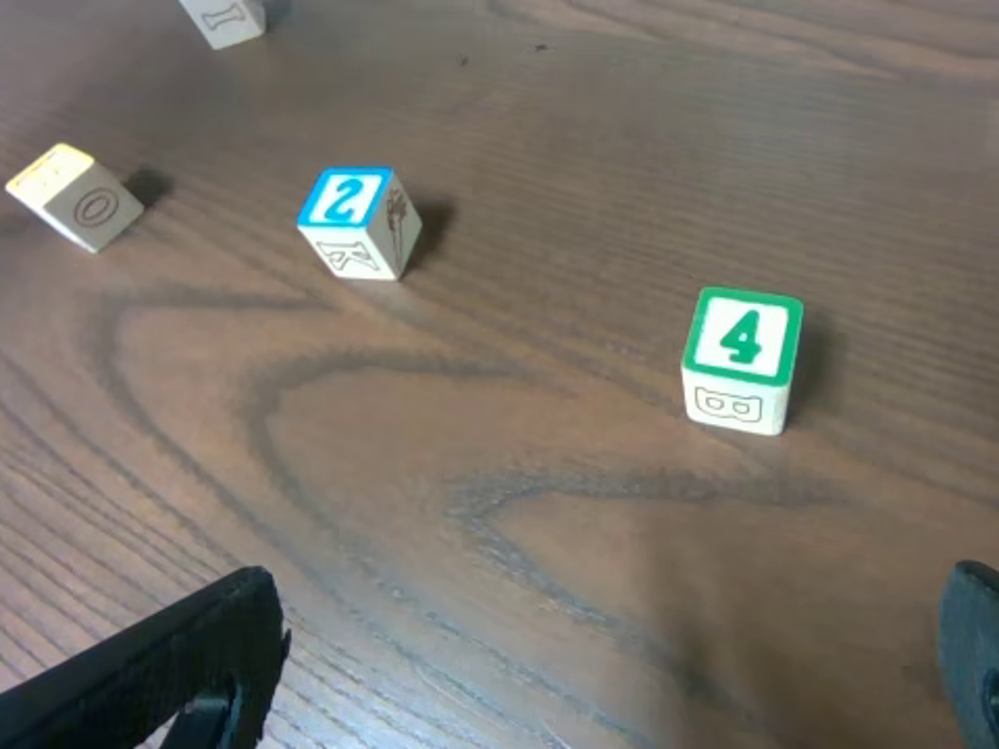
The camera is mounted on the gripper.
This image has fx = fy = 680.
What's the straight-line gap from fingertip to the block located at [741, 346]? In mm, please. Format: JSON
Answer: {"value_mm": 109}
